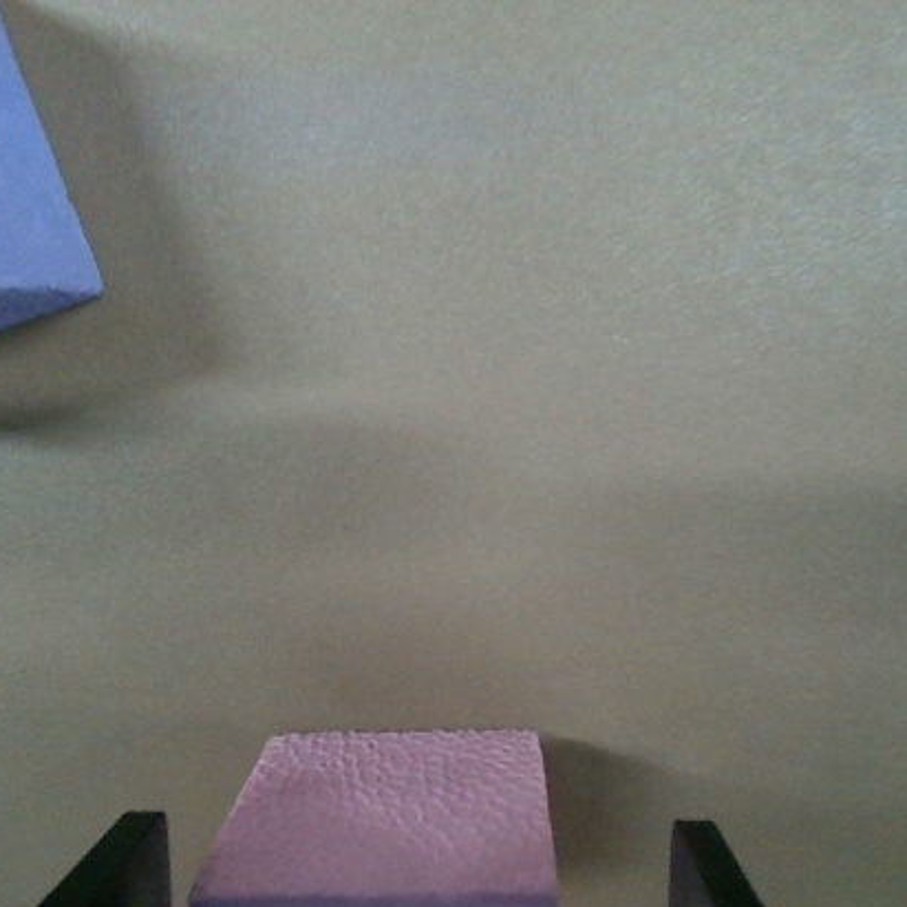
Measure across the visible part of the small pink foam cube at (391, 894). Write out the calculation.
Actual size ≈ 5.5 cm
Endpoints: (193, 894), (557, 894)
Size in the image = 557 - 193 = 364 px
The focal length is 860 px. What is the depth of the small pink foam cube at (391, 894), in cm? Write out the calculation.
Distance from the camera = focal length * actual size / size in the image = 860 * 5.5 / 364 = 13.0 cm
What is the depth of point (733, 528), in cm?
17.9
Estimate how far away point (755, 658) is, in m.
0.185
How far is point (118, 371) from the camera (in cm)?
17.3
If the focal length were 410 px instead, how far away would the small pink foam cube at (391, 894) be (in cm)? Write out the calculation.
Distance from the camera = focal length * actual size / size in the image = 410 * 5.5 / 364 = 6.2 cm
